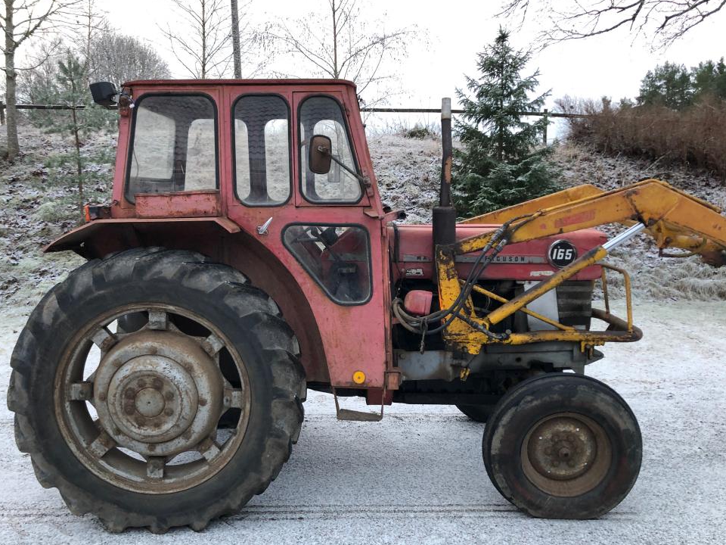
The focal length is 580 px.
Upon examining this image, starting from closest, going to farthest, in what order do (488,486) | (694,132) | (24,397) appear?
(24,397) < (488,486) < (694,132)

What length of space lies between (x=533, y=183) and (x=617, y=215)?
6941 mm

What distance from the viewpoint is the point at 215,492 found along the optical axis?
9.94 ft

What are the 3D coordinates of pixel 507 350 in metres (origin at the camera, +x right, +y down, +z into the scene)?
(0.93, 0.50, 3.76)

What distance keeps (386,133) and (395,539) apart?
13502 mm

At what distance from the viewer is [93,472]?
3063 mm

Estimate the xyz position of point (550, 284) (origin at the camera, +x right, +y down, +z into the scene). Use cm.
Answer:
(107, 7, 337)

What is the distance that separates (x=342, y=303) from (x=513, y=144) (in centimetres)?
796

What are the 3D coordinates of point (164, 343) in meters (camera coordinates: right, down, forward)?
(-1.07, 0.38, 3.14)

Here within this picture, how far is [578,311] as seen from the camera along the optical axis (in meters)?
3.85

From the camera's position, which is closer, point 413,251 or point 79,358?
point 79,358

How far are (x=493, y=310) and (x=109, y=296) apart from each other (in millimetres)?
2311

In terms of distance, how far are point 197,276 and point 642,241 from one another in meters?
10.5

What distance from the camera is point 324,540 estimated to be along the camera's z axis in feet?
9.69

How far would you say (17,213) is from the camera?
11797mm

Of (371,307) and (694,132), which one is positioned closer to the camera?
(371,307)

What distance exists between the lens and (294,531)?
304cm

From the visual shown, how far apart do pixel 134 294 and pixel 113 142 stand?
12031mm

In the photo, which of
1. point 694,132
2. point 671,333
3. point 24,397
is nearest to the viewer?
point 24,397

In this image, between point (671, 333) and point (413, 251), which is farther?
point (671, 333)

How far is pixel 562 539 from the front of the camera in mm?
2987

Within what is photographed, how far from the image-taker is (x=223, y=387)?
3.17 m

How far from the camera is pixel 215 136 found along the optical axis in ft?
10.7
